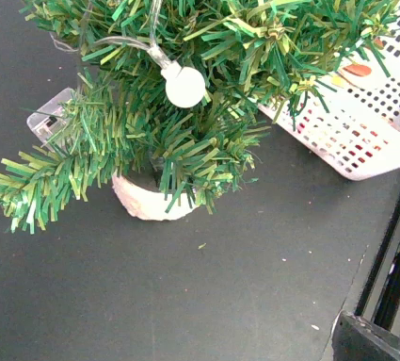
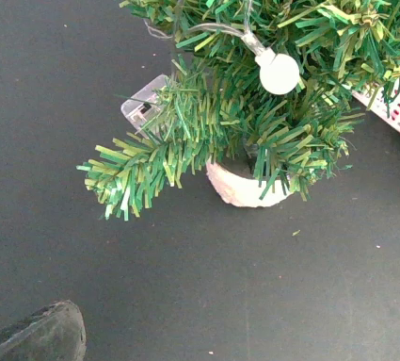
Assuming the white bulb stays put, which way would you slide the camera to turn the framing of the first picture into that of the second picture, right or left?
left
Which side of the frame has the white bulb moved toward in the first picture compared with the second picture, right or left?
left
